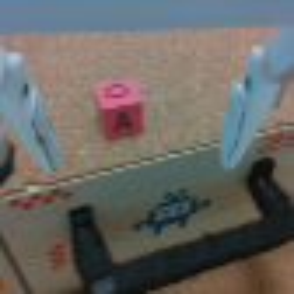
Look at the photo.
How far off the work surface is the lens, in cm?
24.0
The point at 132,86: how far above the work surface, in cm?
3.6
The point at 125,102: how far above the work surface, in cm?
3.6
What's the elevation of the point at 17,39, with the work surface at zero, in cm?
0.0
